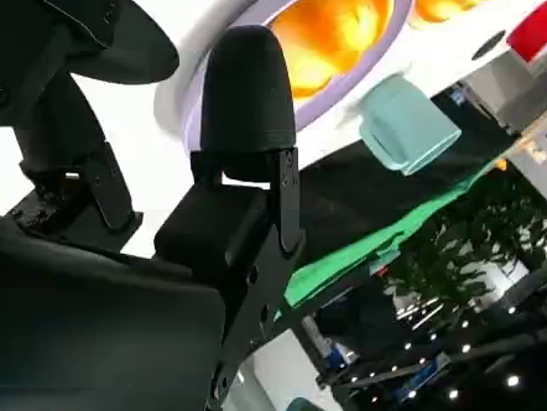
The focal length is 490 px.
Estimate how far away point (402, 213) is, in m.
0.900
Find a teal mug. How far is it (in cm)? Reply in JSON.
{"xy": [405, 129], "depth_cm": 52.0}
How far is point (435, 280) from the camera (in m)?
3.898
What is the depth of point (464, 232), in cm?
373.6
